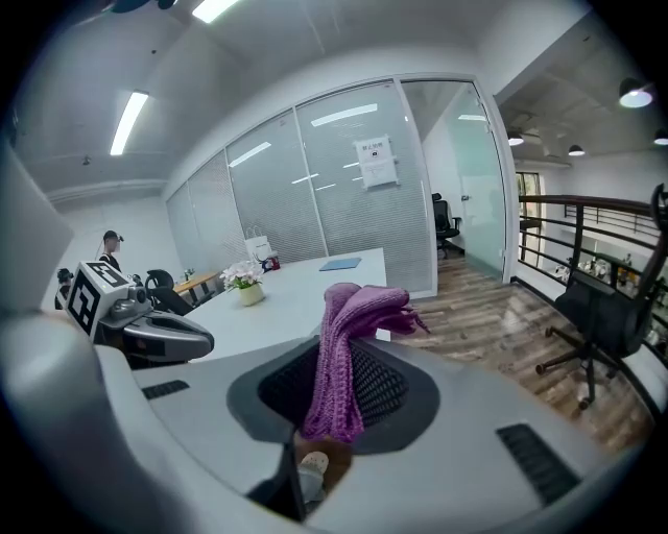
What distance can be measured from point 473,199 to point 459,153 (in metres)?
0.743

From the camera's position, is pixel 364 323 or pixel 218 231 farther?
pixel 218 231

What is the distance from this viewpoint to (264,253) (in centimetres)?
118.6

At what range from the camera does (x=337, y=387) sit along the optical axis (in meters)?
0.089

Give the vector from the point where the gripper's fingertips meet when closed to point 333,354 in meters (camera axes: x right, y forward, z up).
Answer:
(0.005, -0.010, -0.008)

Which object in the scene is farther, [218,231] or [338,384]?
[218,231]

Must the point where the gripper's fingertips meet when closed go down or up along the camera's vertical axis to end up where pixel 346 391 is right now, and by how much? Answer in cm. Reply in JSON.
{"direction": "down", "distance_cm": 3.3}

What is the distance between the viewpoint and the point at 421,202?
1424 mm

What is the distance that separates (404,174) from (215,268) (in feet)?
10.130

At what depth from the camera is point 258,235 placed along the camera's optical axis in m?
1.956

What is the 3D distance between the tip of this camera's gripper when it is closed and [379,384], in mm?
48

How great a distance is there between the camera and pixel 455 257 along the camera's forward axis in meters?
2.562

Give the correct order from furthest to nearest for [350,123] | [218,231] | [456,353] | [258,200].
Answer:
[218,231] > [258,200] > [350,123] > [456,353]

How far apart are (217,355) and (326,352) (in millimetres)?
451

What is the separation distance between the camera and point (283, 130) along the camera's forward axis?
147.7 centimetres

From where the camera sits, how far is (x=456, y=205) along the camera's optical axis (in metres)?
2.401

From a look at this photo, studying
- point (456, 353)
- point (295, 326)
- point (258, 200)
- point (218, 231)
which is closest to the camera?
point (295, 326)

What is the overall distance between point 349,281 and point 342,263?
270 mm

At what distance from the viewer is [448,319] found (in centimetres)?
124.3

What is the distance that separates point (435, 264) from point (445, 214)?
2034 millimetres

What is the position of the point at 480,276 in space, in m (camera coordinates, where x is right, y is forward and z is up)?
(1.964, 1.703, -0.197)

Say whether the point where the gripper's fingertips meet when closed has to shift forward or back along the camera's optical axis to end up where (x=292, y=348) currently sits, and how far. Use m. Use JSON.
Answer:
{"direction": "back", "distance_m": 0.022}

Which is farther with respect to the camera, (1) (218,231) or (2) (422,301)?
(1) (218,231)

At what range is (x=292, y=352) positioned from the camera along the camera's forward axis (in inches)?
3.19

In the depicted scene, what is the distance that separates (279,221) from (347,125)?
131.9 cm

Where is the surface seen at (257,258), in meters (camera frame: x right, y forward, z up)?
(-0.611, 1.155, 0.034)

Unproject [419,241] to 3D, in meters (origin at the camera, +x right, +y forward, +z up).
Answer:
(0.873, 1.545, 0.221)
